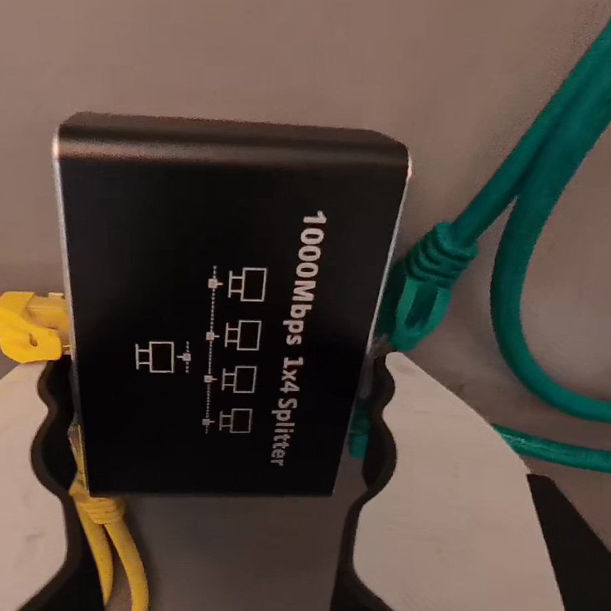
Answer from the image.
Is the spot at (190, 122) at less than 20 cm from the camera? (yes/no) Yes
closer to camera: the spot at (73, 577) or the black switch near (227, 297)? the spot at (73, 577)
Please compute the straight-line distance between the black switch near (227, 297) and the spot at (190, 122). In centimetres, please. My estimate is 3.3 cm.
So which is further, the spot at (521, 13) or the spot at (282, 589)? It would be the spot at (282, 589).
